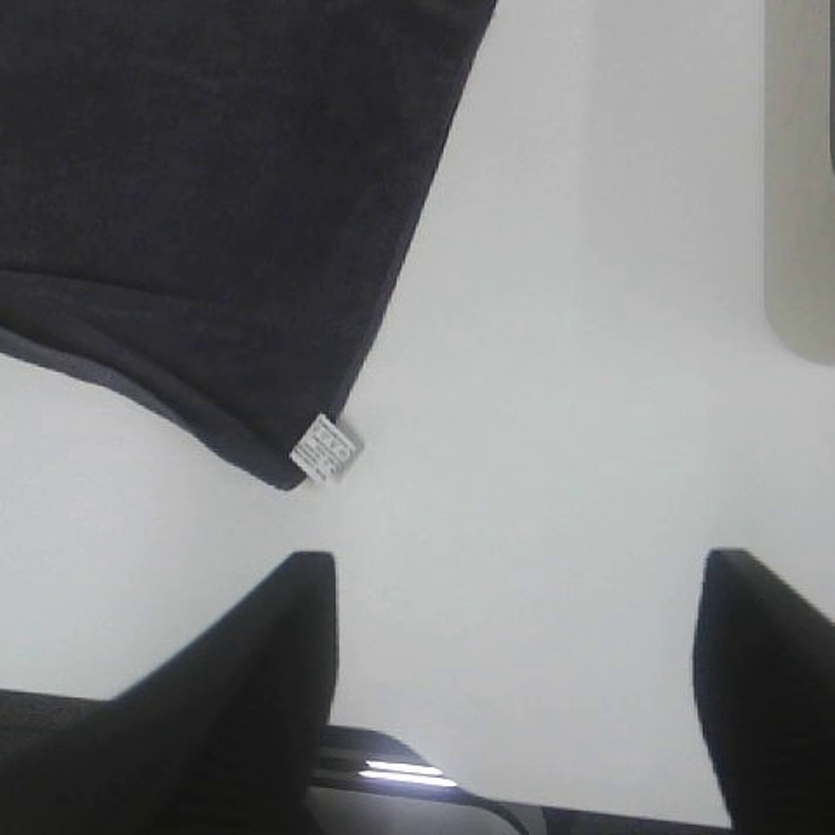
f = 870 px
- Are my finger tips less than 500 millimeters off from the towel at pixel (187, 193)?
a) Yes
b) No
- a
